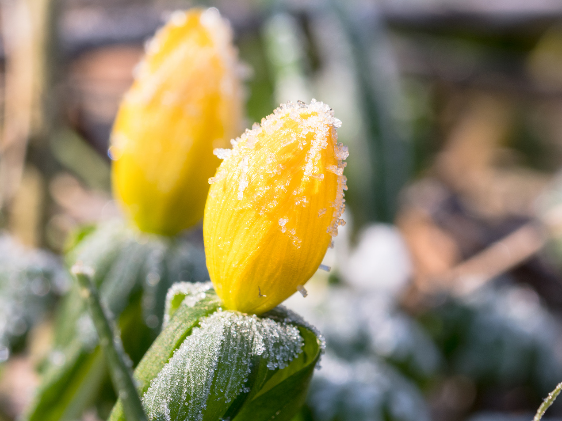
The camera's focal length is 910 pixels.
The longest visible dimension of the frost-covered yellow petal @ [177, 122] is 21 mm.
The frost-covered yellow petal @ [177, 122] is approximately 11 mm in width.
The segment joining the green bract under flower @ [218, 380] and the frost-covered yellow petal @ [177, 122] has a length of 27 mm.
